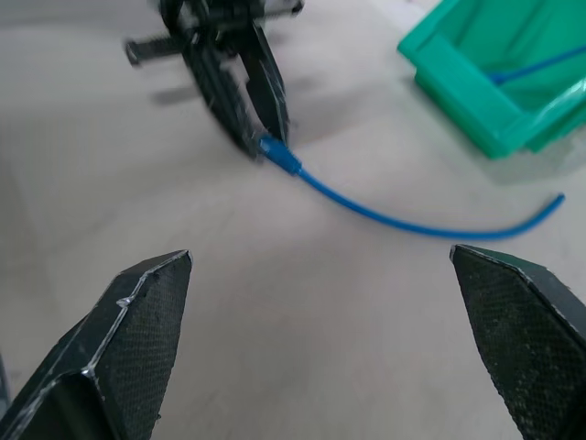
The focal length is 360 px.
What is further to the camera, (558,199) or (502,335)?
(558,199)

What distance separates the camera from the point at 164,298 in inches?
3.22

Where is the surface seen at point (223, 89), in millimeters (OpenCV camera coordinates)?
(-38, -74, 203)

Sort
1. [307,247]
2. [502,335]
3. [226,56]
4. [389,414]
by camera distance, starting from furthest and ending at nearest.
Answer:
[226,56], [307,247], [389,414], [502,335]

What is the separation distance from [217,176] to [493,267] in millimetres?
151

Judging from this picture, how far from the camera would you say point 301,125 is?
0.237 metres

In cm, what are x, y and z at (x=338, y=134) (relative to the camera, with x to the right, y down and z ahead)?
(3.2, -5.7, 23.9)

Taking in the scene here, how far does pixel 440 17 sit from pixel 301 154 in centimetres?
14.6

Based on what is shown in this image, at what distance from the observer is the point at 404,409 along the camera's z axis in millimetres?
143

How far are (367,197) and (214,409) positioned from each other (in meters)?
0.144

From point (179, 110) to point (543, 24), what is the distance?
1.015ft

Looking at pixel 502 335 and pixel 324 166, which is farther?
pixel 324 166

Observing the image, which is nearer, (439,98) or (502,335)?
(502,335)

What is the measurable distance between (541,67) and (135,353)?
37.4 centimetres

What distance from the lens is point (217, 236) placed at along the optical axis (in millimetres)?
180

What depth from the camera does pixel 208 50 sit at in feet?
0.673

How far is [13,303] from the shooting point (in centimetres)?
14.5

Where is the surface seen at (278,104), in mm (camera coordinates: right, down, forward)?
(-7, -70, 216)

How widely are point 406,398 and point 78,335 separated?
0.424 feet

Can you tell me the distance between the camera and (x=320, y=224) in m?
0.197

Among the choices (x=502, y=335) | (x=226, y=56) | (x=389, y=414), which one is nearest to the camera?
(x=502, y=335)

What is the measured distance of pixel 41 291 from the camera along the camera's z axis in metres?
0.150

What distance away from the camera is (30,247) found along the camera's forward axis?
15.9 cm
